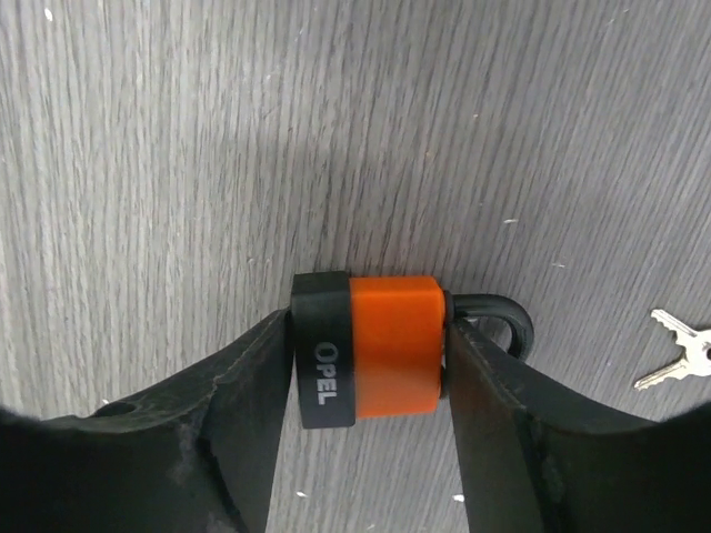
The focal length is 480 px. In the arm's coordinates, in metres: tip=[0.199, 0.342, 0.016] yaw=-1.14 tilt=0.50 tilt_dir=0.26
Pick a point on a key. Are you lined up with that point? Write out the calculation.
Key: pixel (697, 341)
Going straight down, the gripper lands at: (367, 322)
Gap right in the picture ~ 0.114 m
Gap up in the picture ~ -0.013 m
Picture right, in the arm's axes = (cos(yaw), sin(yaw)) = (cos(-1.14), sin(-1.14)) = (0.418, -0.909)
Picture up, in the arm's axes = (-sin(yaw), cos(yaw)) = (0.909, 0.418)
Move = gap right * picture right + gap up * picture up = 0.114 * (0.418, -0.909) + (-0.013) * (0.909, 0.418) = (0.036, -0.109) m
Target = tip + move = (0.199, 0.342) + (0.036, -0.109) = (0.235, 0.233) m
Distance to move = sqrt(0.036**2 + (-0.109)**2) = 0.115 m
Lined up (within 0.02 m)? 0.115 >= 0.02, so no
